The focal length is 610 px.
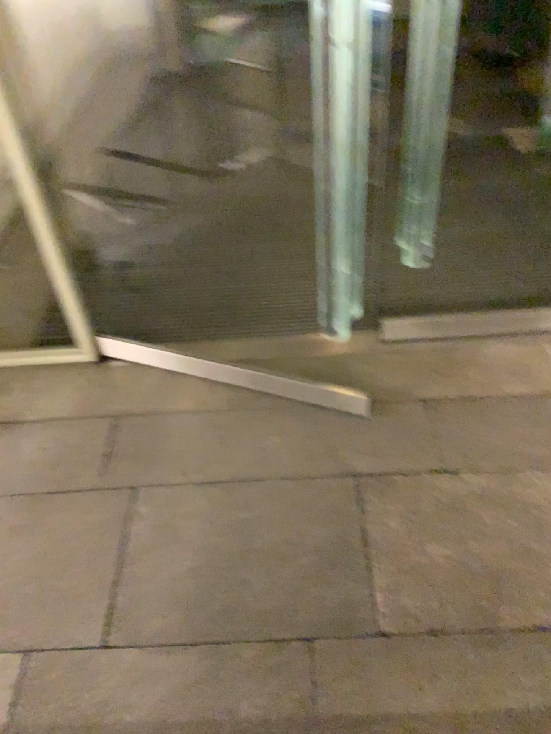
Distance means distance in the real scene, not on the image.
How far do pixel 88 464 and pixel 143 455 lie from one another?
0.20m

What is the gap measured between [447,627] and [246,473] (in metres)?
0.82

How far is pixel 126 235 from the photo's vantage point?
3.56 m

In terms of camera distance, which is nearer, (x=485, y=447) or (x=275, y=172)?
(x=485, y=447)

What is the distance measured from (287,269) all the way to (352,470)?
4.40 ft

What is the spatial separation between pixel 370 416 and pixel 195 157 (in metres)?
2.74

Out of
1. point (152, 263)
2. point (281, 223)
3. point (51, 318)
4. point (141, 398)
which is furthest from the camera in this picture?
point (281, 223)

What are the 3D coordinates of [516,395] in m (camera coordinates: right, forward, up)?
(0.93, 2.37, -0.14)

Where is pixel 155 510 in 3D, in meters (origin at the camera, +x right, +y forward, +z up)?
(-0.40, 2.06, -0.51)

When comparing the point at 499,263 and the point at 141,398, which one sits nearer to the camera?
the point at 141,398

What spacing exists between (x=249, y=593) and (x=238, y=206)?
249 centimetres

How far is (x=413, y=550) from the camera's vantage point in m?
1.89

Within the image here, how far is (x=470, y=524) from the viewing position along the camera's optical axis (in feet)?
6.37

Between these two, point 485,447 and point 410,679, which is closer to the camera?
point 410,679

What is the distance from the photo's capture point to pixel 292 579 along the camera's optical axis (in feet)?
6.05

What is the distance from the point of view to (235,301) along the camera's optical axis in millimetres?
2990

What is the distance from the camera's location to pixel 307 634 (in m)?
1.72

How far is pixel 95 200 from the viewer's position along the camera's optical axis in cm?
391

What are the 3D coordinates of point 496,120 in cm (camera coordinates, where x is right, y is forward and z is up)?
(159, 440, 171)

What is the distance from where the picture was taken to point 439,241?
326 centimetres

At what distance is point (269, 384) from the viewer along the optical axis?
7.94 feet

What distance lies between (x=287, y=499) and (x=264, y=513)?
9 centimetres

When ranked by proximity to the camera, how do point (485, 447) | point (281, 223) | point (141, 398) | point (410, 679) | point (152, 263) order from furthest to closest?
point (281, 223) → point (152, 263) → point (141, 398) → point (485, 447) → point (410, 679)
